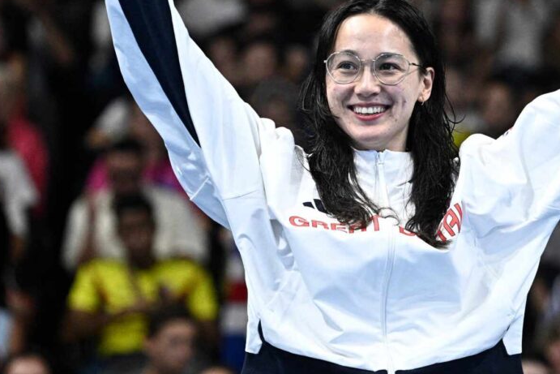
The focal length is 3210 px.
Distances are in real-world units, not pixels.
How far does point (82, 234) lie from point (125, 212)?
29.4 inches

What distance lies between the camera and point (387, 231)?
6877 mm

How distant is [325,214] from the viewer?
22.9 feet

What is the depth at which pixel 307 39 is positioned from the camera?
2107cm

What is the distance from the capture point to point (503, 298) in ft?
23.2

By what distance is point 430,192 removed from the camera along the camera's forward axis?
23.3 feet

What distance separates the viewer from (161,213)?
18.0 meters

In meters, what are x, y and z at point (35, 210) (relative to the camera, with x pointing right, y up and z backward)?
(-1.41, -0.14, -18.58)

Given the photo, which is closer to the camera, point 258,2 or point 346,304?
point 346,304

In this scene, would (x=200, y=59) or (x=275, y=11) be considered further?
(x=275, y=11)

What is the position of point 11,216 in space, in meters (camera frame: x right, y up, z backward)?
(-1.52, -0.17, -18.29)

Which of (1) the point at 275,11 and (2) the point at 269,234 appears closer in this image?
(2) the point at 269,234

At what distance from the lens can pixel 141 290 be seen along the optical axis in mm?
17138

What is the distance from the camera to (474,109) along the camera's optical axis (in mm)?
20293

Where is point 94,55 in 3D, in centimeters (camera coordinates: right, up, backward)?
(-126, 89, -2180)

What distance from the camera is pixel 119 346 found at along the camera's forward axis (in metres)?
17.0

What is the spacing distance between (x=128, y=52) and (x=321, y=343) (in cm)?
78

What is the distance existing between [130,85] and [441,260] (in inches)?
31.5

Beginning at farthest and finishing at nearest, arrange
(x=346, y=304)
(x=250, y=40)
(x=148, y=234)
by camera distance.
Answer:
(x=250, y=40), (x=148, y=234), (x=346, y=304)

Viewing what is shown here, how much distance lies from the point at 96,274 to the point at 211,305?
0.66 metres

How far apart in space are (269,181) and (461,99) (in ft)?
43.3

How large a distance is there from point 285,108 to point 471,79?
2782 millimetres

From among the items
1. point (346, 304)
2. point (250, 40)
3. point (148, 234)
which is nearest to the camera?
point (346, 304)
